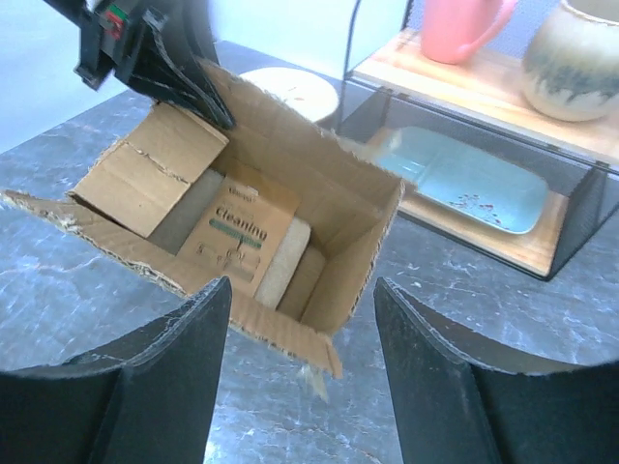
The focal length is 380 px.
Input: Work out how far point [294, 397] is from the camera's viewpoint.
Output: Maybe 34.7 cm.
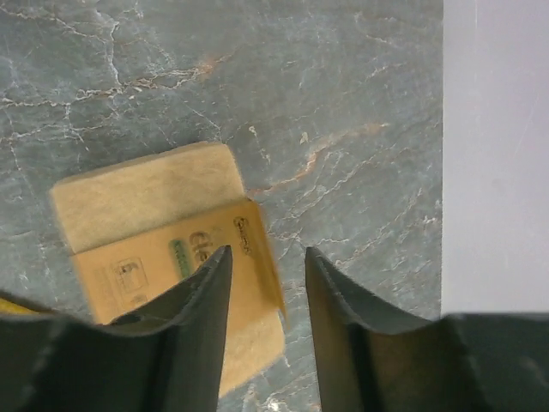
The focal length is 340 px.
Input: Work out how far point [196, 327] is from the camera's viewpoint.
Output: Maybe 7.6 cm.
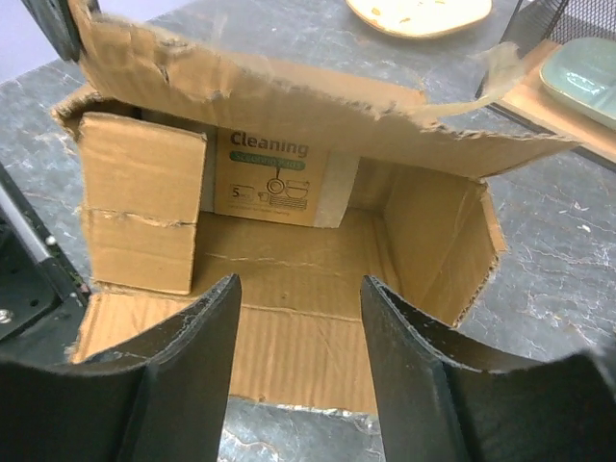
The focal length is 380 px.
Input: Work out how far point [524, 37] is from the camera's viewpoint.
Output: Maybe 41.9 cm.
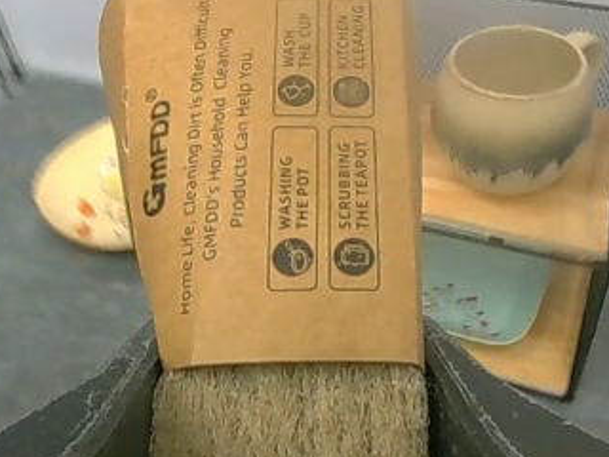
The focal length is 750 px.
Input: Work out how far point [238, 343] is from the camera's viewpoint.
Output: Maybe 11.4 cm.
